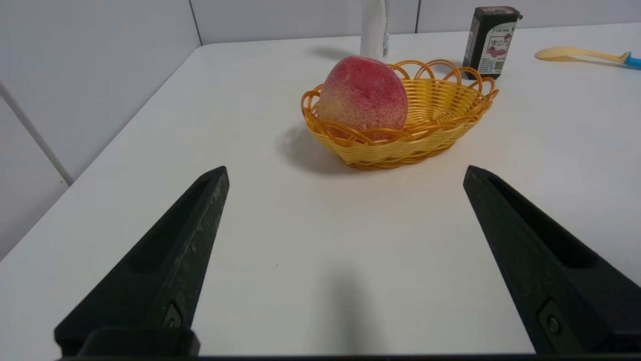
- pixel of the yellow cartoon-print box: not in frame
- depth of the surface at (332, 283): 0.21 meters
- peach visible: true
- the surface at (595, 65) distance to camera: 0.44 meters
